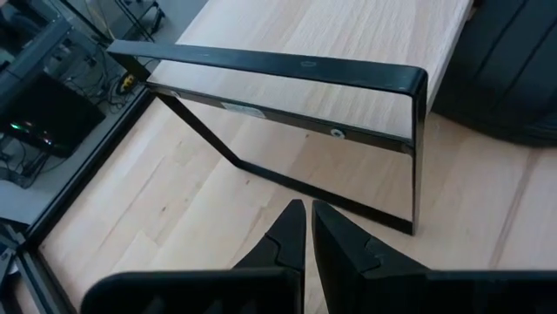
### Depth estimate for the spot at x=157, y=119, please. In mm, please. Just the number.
449

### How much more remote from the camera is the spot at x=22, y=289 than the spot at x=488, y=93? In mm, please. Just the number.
157

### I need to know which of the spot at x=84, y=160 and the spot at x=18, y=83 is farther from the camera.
spot at x=18, y=83

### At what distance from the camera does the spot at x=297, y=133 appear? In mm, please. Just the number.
330

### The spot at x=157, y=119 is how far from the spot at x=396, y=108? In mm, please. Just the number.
409

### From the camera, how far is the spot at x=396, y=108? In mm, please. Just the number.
127

